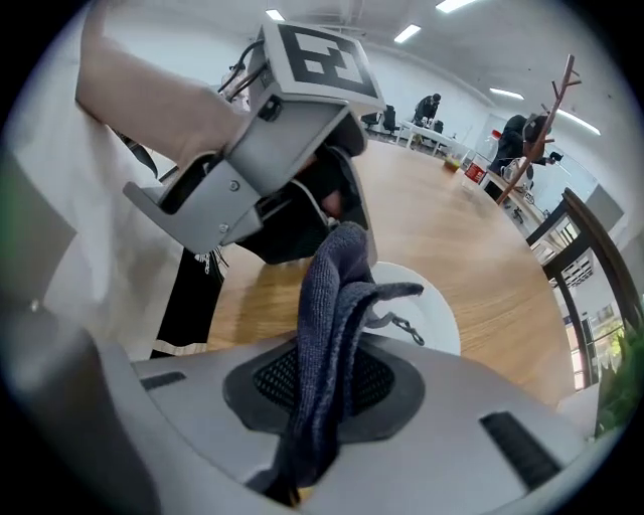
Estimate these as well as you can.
Farther one, pixel x=198, y=160 or the plate? If it isn't there, say "missing".
the plate

Distance, pixel x=214, y=227 to pixel x=393, y=319?
about 6.4 inches

Say the depth of pixel x=365, y=297.
about 2.6 inches

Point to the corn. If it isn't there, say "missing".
missing

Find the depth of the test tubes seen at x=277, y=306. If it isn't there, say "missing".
missing

